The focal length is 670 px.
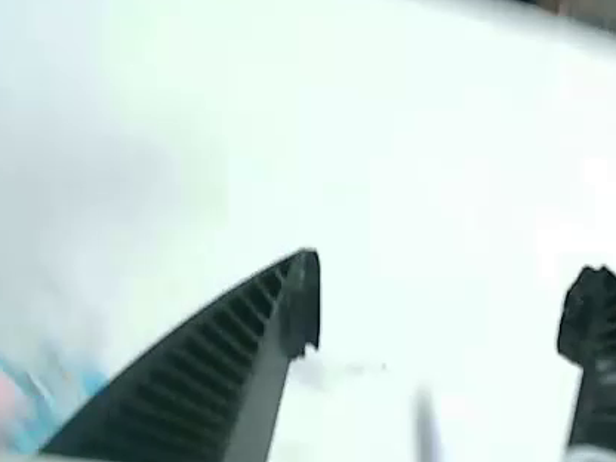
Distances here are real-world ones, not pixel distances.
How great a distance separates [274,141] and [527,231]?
14.3cm

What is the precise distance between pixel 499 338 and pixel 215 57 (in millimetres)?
216

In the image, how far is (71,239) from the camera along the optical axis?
33.3cm

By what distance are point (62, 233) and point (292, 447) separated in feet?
0.49

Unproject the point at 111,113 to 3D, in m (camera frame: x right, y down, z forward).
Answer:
(-0.103, -0.063, 0.359)

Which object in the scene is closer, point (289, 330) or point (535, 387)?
point (289, 330)

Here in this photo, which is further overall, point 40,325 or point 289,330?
point 40,325

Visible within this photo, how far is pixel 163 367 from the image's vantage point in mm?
103

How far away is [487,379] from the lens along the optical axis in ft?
1.04

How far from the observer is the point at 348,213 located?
345 mm

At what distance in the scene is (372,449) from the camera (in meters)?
0.30

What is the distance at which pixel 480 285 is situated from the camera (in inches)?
13.19

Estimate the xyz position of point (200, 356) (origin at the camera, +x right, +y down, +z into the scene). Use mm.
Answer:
(-16, 19, 106)

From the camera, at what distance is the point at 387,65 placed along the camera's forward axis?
1.250ft

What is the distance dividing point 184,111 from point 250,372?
27.9 cm

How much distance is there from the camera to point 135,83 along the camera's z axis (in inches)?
14.44

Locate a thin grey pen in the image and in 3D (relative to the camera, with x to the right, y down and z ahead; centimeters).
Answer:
[428, 456], at (5.4, 10.1, 30.5)
